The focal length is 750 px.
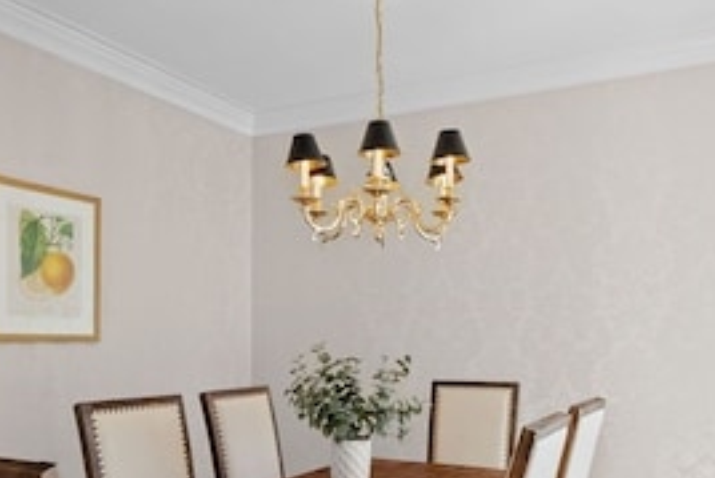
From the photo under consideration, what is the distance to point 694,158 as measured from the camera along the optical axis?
367 cm

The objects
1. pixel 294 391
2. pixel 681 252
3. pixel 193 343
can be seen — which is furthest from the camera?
pixel 193 343

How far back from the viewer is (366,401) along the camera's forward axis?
2248mm

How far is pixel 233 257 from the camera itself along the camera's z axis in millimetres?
4711

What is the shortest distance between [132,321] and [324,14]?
70.5 inches

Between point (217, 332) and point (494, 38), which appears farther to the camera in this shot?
point (217, 332)

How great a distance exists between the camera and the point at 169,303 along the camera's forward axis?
416 centimetres

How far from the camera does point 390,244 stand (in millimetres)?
4412

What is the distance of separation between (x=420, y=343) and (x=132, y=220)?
5.57 ft

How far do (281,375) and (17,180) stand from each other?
1997 mm

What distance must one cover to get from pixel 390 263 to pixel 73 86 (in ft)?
6.21

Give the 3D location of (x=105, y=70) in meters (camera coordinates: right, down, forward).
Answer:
(-1.25, -0.80, 3.88)

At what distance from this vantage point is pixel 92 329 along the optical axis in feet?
11.9

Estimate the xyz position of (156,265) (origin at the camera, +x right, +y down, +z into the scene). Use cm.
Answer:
(-109, 16, 410)

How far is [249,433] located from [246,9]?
1.85 m

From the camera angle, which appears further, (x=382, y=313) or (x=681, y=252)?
(x=382, y=313)

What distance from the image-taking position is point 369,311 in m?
4.42

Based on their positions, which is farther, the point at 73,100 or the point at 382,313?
the point at 382,313

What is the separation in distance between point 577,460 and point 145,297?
2657 mm

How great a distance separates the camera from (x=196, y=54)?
3973 mm

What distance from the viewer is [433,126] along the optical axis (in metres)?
4.36

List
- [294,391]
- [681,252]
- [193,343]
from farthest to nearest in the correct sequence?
[193,343] > [681,252] > [294,391]

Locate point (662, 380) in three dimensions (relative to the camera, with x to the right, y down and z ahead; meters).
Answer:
(1.49, 0.70, 3.61)
